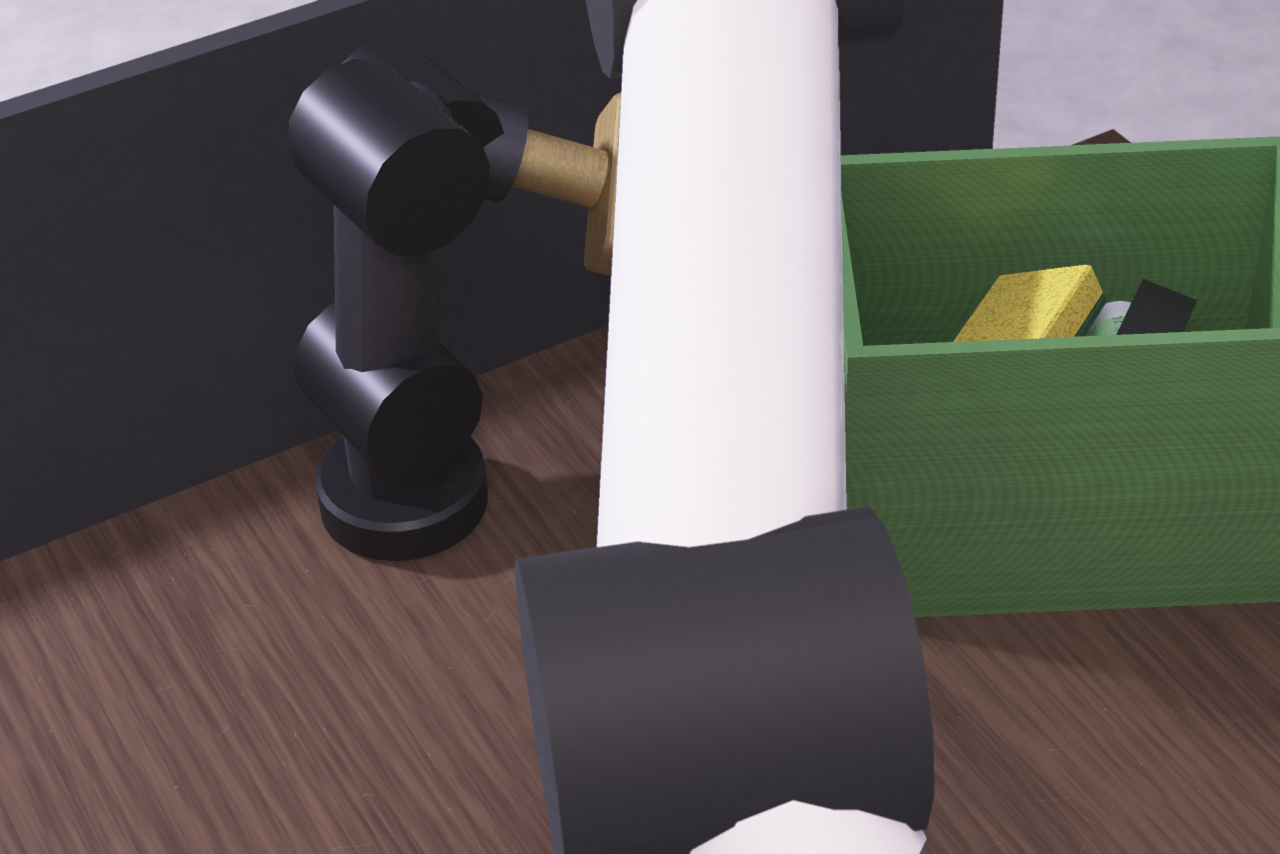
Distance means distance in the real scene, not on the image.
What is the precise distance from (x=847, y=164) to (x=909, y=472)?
0.698ft

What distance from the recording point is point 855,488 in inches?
57.12

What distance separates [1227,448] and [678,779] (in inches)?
31.46

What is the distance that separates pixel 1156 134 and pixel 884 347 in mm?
1685

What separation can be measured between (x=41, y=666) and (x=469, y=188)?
417mm

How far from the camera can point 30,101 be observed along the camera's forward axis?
1611 millimetres

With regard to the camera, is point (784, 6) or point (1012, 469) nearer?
point (784, 6)

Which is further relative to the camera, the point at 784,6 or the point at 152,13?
the point at 152,13

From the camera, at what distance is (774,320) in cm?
80.7

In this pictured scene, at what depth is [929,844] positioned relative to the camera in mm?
1392

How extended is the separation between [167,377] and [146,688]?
35.5cm

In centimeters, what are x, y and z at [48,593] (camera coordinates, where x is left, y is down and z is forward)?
(38.9, 11.0, 157.3)

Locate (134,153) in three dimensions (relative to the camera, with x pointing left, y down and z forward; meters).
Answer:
(0.353, -0.191, 1.666)

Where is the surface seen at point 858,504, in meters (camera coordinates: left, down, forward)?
(-0.134, 0.047, 1.460)

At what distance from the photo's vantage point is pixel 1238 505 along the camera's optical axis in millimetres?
1468

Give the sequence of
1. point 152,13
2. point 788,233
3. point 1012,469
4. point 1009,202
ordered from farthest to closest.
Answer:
point 152,13 → point 1009,202 → point 1012,469 → point 788,233

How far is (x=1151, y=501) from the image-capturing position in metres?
1.464

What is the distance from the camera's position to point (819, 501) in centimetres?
78.3

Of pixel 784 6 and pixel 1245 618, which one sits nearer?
pixel 784 6

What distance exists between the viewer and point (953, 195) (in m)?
1.541

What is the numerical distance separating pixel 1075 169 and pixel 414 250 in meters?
0.429

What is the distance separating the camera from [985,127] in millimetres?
2096

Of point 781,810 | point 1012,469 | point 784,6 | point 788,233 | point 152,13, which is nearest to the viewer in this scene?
point 781,810
